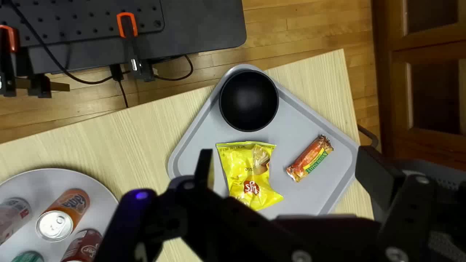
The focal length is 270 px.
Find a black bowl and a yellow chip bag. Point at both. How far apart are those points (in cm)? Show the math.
Black bowl: pixel (248, 100), depth ≈ 57.5 cm
Yellow chip bag: pixel (245, 155), depth ≈ 56.7 cm
Offset across the image ≈ 11.9 cm
Depth offset = 57.5 - 56.7 = 0.8 cm
Total distance = sqrt(offset across the image^2 + depth offset^2) = sqrt(11.9^2 + 0.8^2) = 11.9 cm
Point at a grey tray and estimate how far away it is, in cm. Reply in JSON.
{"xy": [311, 195], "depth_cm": 66.0}
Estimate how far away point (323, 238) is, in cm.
8.4
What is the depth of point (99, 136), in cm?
53.1
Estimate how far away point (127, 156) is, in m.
0.549
